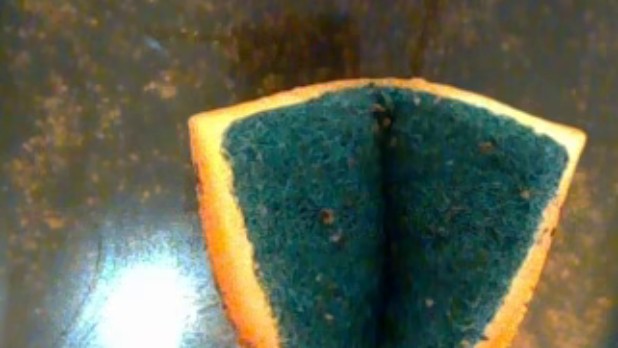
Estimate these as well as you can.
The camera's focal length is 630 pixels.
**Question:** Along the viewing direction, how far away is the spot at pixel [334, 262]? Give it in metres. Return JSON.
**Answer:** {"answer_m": 0.084}

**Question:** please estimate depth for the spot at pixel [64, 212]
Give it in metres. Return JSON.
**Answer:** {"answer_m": 0.154}

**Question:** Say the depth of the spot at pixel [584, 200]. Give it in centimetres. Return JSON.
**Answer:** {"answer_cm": 15.7}

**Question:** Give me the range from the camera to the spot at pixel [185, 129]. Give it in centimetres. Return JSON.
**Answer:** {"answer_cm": 15.1}

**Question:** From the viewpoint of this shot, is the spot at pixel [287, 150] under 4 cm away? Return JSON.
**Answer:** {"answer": false}

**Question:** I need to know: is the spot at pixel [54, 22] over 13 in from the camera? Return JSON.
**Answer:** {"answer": false}

